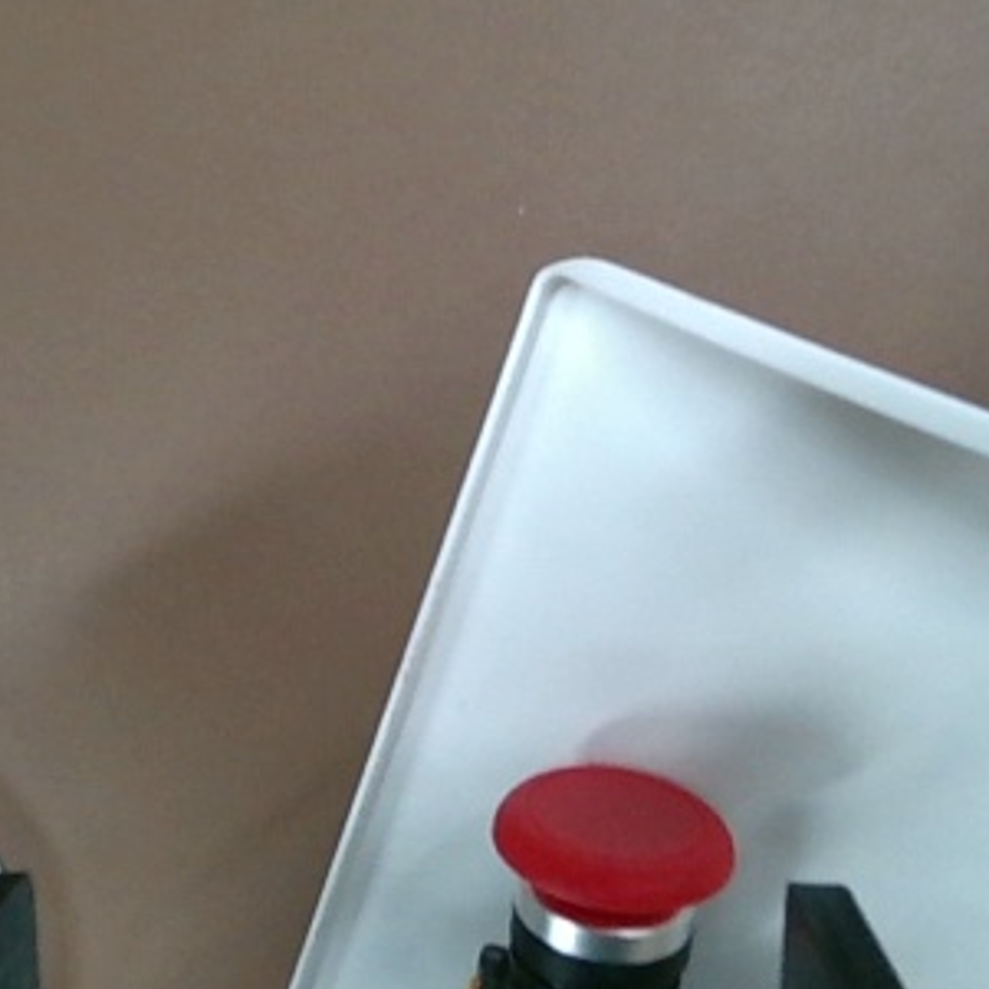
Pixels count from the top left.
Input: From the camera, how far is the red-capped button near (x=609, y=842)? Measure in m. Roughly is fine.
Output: 0.19 m
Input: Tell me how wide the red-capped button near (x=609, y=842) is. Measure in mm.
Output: 36 mm
